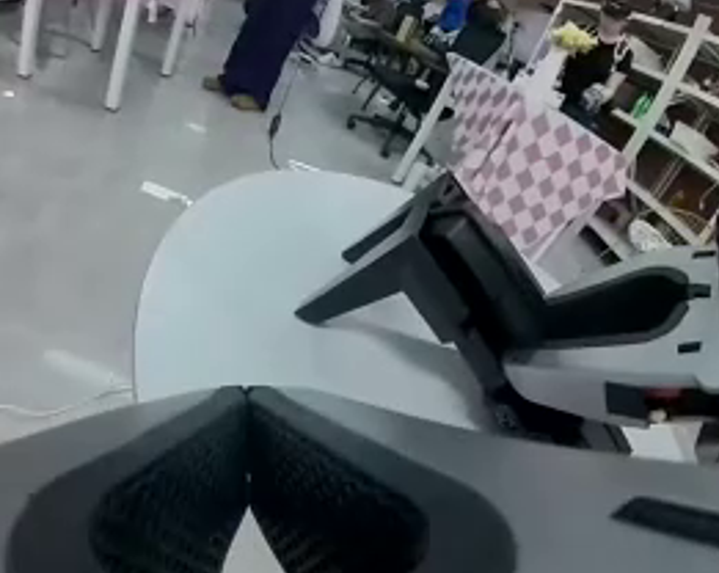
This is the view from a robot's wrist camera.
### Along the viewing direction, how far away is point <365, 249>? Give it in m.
~0.328m

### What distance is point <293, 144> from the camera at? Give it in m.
~2.145m

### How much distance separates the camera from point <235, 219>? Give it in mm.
~318mm

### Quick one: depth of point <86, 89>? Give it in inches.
~60.7in

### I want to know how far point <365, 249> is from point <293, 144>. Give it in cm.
~199.0cm

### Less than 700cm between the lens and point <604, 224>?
yes

